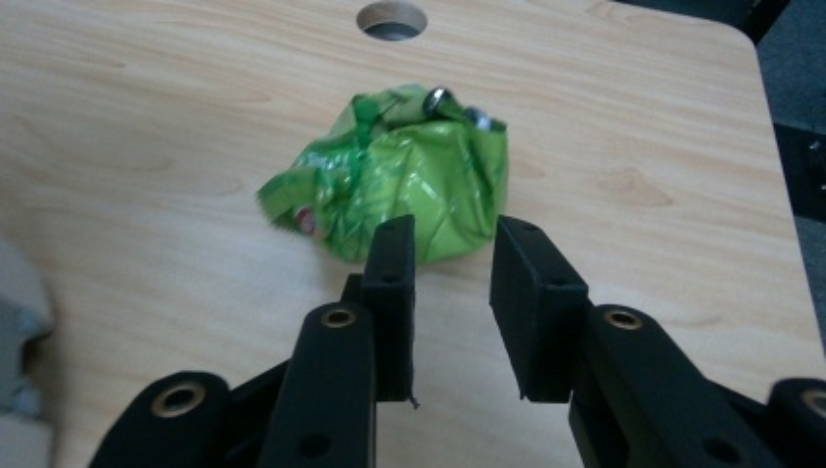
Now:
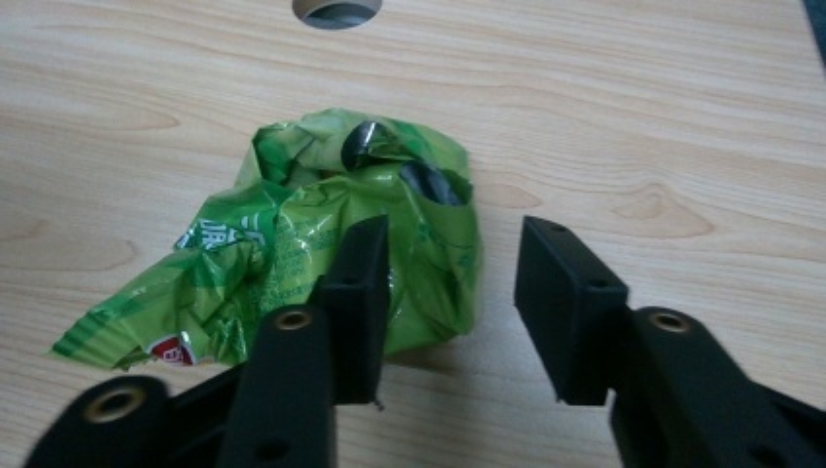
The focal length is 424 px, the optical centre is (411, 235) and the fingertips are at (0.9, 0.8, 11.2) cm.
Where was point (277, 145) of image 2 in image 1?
[370, 104]
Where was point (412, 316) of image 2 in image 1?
[453, 229]
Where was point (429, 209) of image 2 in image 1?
[475, 144]
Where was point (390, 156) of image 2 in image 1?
[451, 113]
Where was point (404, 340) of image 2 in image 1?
[443, 250]
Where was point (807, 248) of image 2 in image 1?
[739, 220]
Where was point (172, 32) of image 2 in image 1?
[263, 33]
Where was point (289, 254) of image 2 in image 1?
[371, 178]
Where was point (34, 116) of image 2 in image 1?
[159, 86]
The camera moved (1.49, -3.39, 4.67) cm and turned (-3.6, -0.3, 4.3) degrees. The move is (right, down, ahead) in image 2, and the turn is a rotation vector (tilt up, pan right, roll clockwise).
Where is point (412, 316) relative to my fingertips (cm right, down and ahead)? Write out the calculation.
Same point in image 1: (453, 229)
Lens distortion: small
Corrected for the turn = (453, 229) rotated by (3.6, 0.3, -4.3) degrees = (454, 199)
Disparity in y = 199 − 316 = -117 px
Pixels from centre = 199 − 235 = -36 px
Depth = (focal length × move down − pixels from centre × move ahead) / disparity = (424 × (-3.39) − (-36) × 4.67) / (-117) = (-1437.36 − (-168.12)) / (-117) = -1269.24 / (-117) = 10.8 cm
Right of the camera = (x − centre x) × depth / focal length = (412 − 411) × 10.8 / 424 = 0.0 cm
Down from the camera = (y − centre y) × depth / focal length = (316 − 235) × 10.8 / 424 = 2.1 cm
Offset = (right, down, depth) − fingertips = (0.0, 2.1, 10.8) − (0.9, 0.8, 11.2) = (-0.9, 1.3, -0.4) cm
Between the fingers? maybe
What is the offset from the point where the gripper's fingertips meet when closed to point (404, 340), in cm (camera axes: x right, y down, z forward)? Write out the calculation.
Same point in image 1: (443, 250)
Lens distortion: small
Corrected for the turn = (443, 250) rotated by (3.6, 0.3, -4.3) degrees = (445, 221)
Disparity in y = 221 − 340 = -119 px
Pixels from centre = 221 − 235 = -14 px
Depth = (focal length × move down − pixels from centre × move ahead) / disparity = (424 × (-3.39) − (-14) × 4.67) / (-119) = (-1437.36 − (-65.38)) / (-119) = -1371.98 / (-119) = 11.5 cm
Right of the camera = (x − centre x) × depth / focal length = (404 − 411) × 11.5 / 424 = -0.2 cm
Down from the camera = (y − centre y) × depth / focal length = (340 − 235) × 11.5 / 424 = 2.8 cm
Offset = (right, down, depth) − fingertips = (-0.2, 2.8, 11.5) − (0.9, 0.8, 11.2) = (-1.1, 2.0, 0.3) cm
Between the fingers? no
